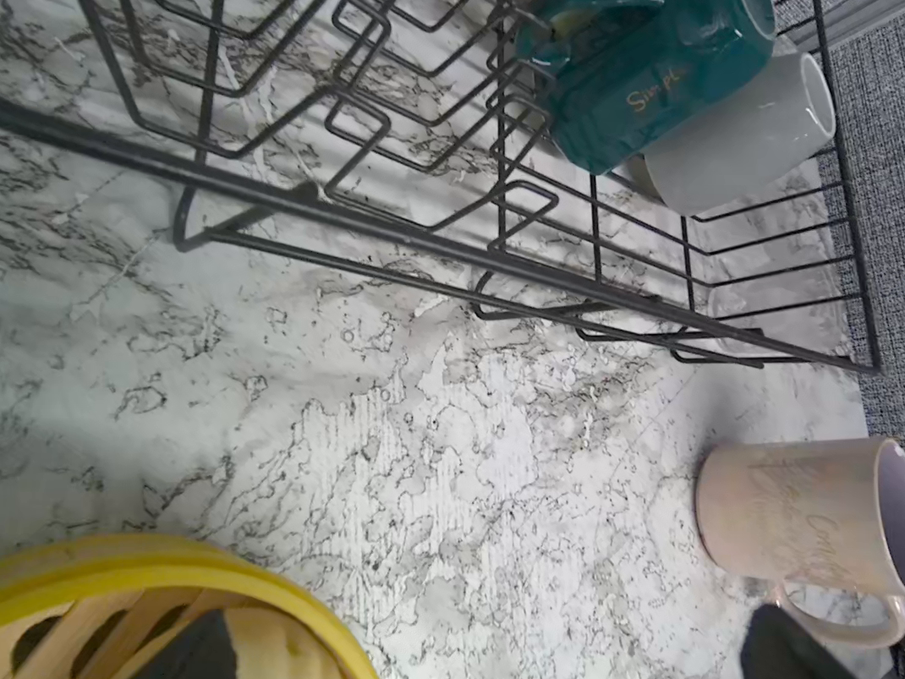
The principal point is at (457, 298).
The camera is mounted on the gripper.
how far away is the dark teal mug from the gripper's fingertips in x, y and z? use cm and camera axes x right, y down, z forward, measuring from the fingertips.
(9.3, -17.6, 18.4)
